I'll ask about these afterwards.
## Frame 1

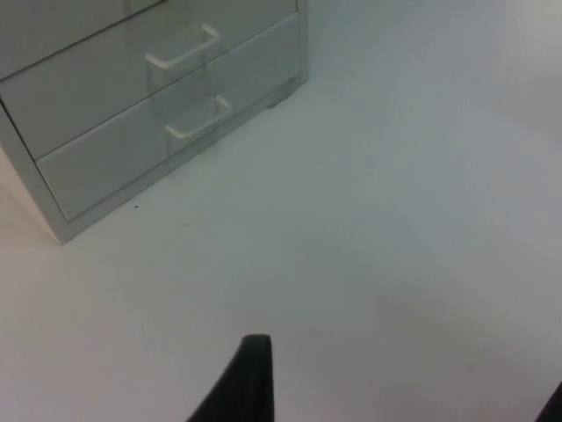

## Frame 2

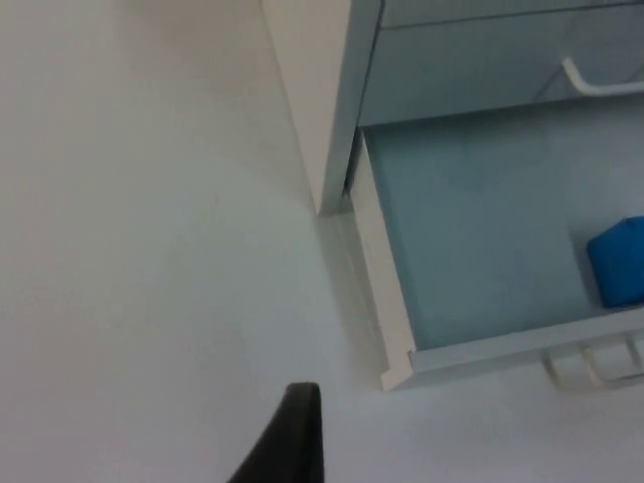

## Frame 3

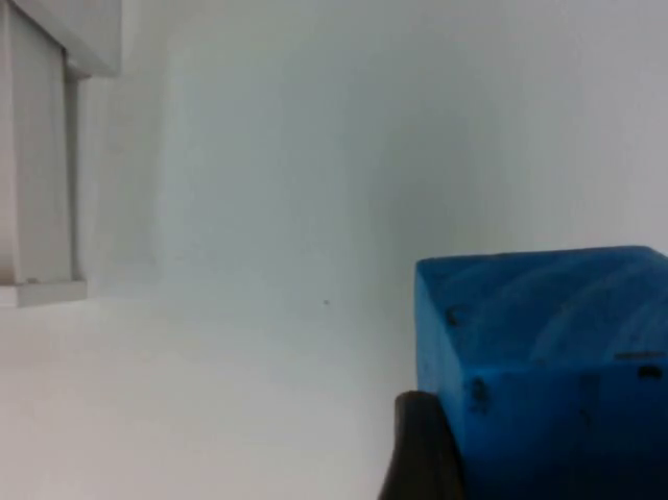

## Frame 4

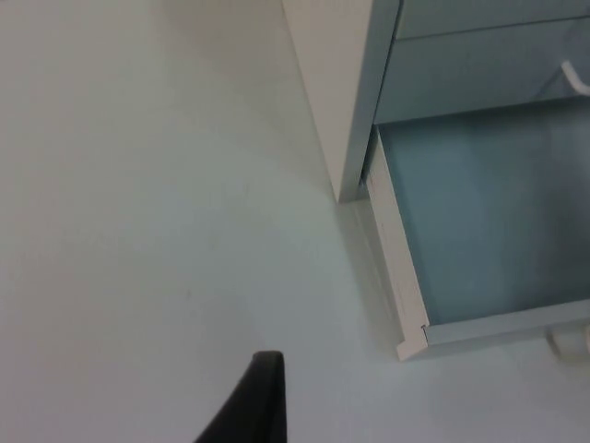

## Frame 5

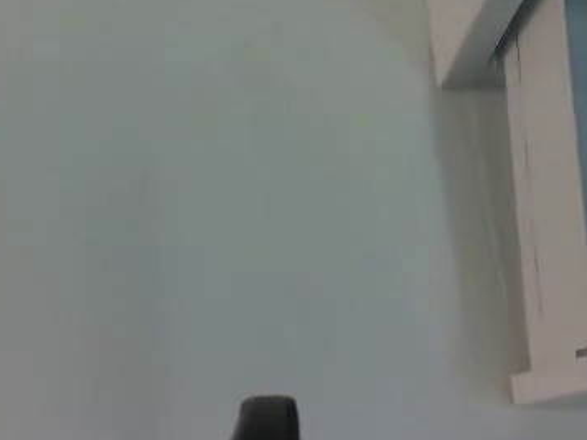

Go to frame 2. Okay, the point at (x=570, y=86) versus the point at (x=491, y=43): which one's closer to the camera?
The point at (x=491, y=43)
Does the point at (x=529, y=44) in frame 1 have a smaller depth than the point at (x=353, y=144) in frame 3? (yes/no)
No
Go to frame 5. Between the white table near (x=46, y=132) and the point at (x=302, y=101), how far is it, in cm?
Approx. 11.0 centimetres
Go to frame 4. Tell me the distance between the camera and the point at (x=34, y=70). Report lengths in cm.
Approx. 53.2 centimetres
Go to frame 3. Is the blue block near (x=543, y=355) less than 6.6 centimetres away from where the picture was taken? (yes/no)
No
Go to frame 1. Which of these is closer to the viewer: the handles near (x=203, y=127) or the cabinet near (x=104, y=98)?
The cabinet
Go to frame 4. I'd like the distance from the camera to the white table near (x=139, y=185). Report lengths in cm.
Approx. 47.5 centimetres
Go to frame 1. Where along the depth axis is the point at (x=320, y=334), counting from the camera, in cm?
Approx. 43.7 centimetres
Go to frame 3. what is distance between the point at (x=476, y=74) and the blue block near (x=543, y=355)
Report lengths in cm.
Approx. 34.4 centimetres
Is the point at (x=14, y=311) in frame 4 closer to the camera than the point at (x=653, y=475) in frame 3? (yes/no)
No
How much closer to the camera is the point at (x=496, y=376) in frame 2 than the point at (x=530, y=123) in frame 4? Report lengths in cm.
7.1 centimetres
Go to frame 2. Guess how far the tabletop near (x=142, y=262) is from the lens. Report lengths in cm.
Approx. 43.2 centimetres
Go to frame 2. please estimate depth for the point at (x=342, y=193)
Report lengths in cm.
Approx. 44.0 centimetres
